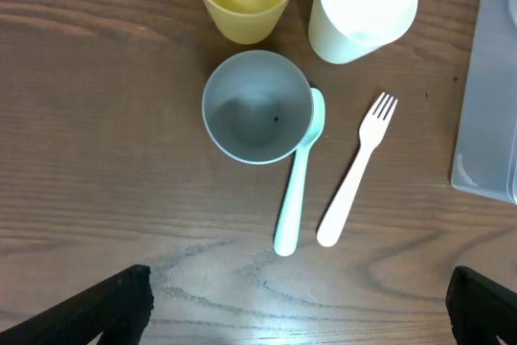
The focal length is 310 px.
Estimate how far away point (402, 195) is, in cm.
32.3
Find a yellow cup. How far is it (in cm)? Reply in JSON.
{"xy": [245, 18], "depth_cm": 21.7}
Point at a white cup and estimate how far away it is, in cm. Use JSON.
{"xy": [355, 25], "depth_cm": 22.2}
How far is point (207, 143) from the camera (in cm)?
28.8
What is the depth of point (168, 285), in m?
0.29
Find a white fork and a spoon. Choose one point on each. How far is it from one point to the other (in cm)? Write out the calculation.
White fork: at (376, 120), depth ≈ 31.0 cm
Spoon: at (287, 226), depth ≈ 29.9 cm
Offset across the image ≈ 13.7 cm
Depth offset = 31.0 - 29.9 = 1.1 cm
Total distance = √(offset across the image² + depth offset²) = √(13.7² + 1.1²) = 13.7 cm
